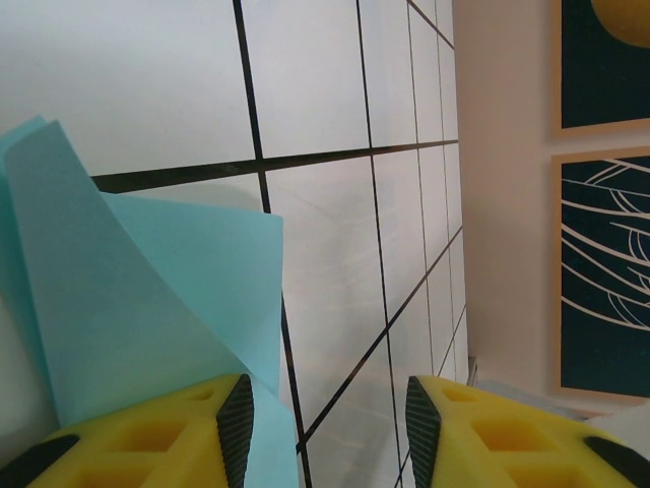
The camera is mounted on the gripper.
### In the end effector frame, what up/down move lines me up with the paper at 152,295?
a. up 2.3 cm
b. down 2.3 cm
a

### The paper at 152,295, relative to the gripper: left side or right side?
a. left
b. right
a

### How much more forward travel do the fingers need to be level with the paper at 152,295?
0.5 cm

